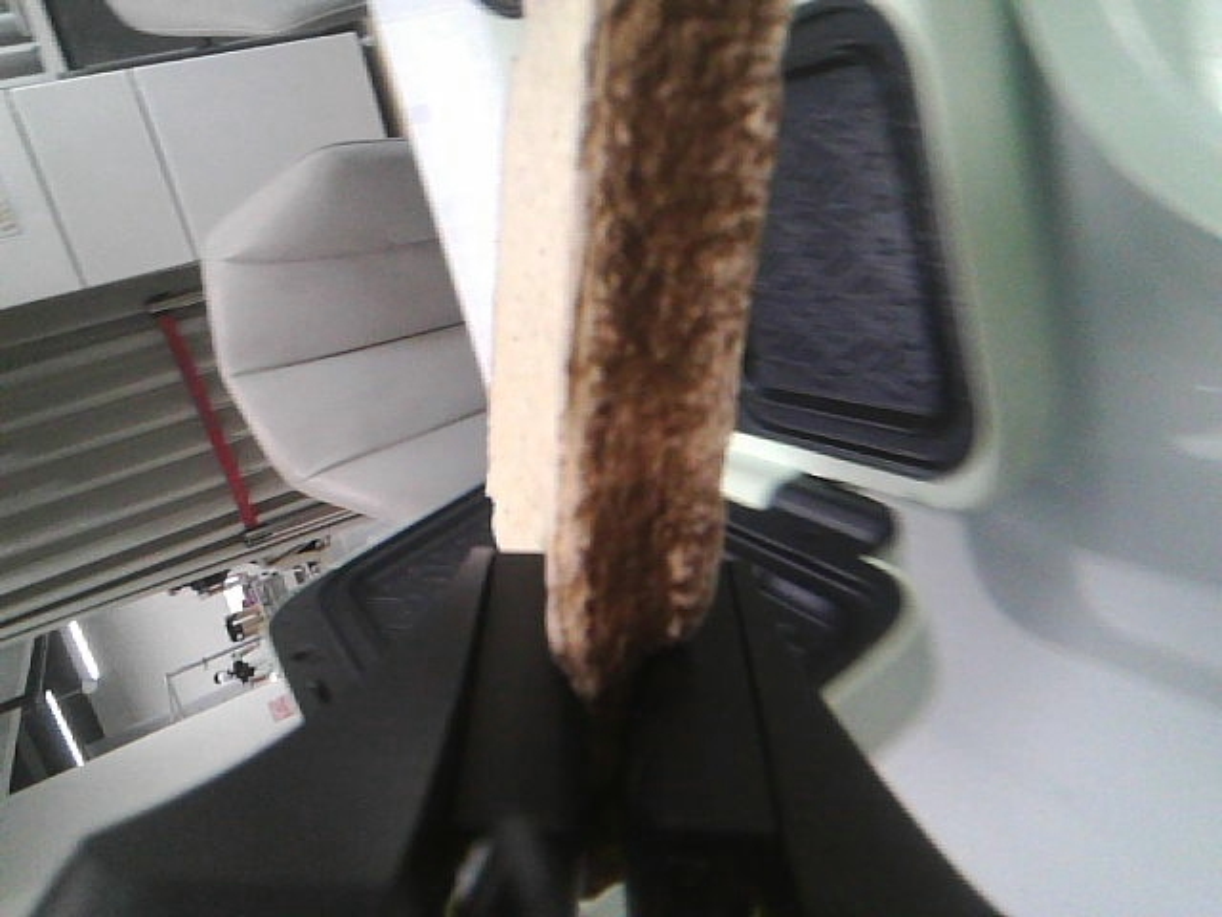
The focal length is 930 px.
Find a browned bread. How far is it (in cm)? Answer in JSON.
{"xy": [684, 81], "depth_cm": 7.7}
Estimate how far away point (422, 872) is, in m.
0.067
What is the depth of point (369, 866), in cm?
6.2
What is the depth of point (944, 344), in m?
0.254
